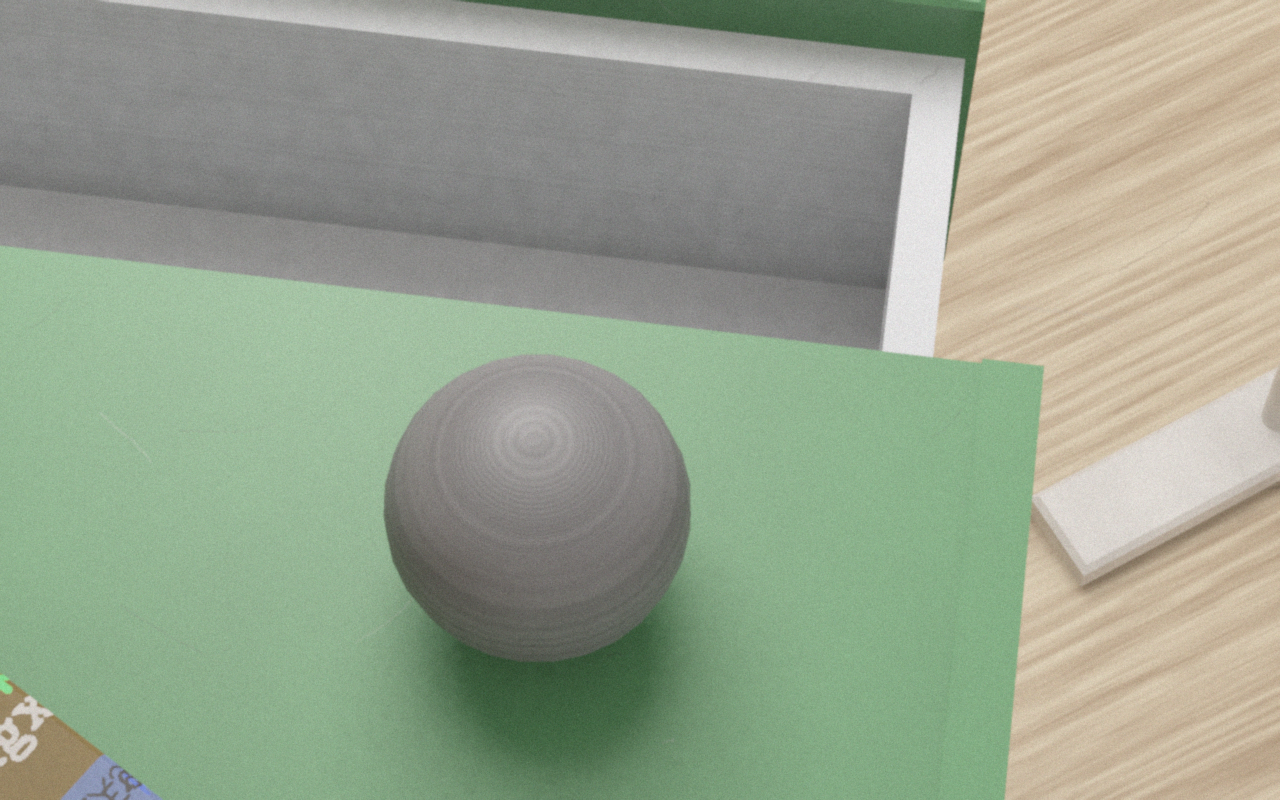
- At what distance from the camera does the ball at pixel <537, 508> appear?
(a) 939 millimeters
(b) 454 millimeters
- b
- Range to the point at <1131, 480>?
(a) 1032 millimeters
(b) 513 millimeters
- a
- Depth to the point at <987, 776>, please.
(a) 262 millimeters
(b) 875 millimeters
(c) 144 millimeters
(d) 479 millimeters
- d
- How much distance separates the camera from the point at <675, 57>?
(a) 125 millimeters
(b) 266 millimeters
(c) 566 millimeters
- c
- Tell me how far into the scene the point at <982, 420> sits, measured from the camera.
(a) 505 millimeters
(b) 265 millimeters
- a
- Quick one: the point at <875, 240> nearer the lens than the point at <1276, 535>?
(a) No
(b) Yes
- b
- What's the camera depth reading for the point at <946, 179>?
(a) 555 millimeters
(b) 311 millimeters
- a
